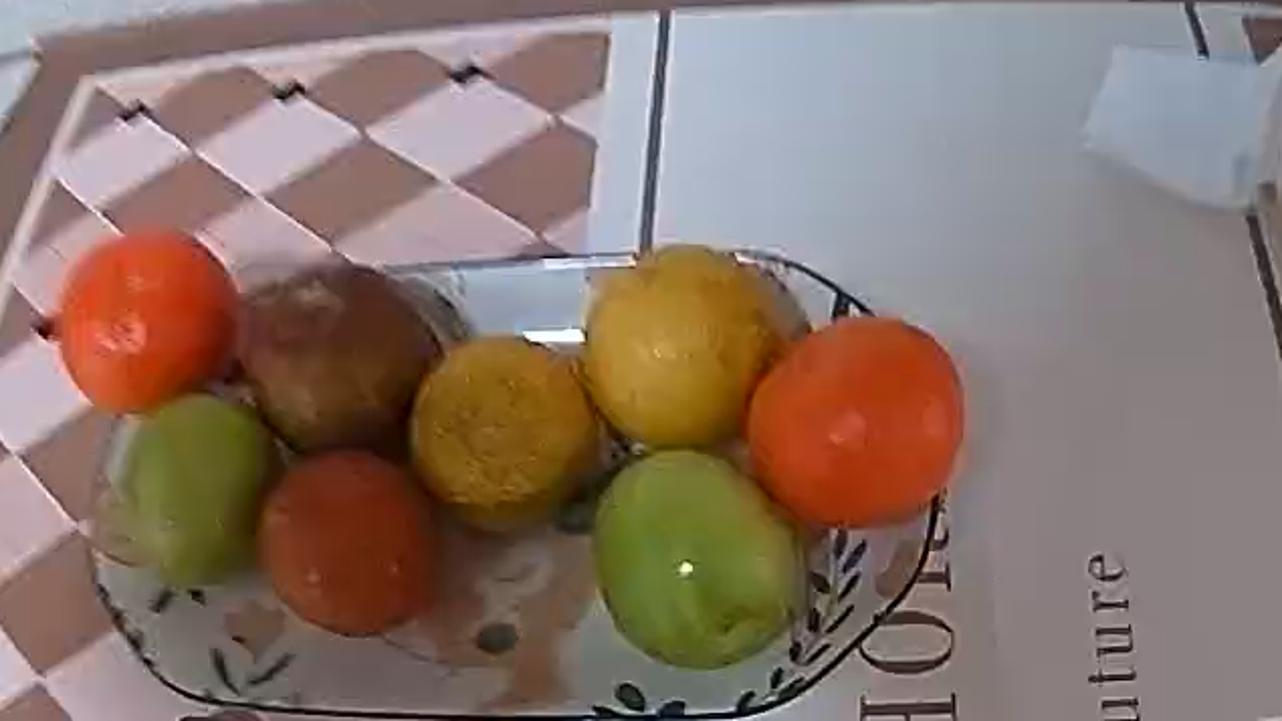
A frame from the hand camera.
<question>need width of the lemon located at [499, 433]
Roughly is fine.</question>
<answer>Approx. 54 mm.</answer>
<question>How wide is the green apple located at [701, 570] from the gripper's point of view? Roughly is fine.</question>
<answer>Approx. 61 mm.</answer>
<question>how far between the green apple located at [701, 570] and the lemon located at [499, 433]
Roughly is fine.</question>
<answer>Approx. 72 mm.</answer>
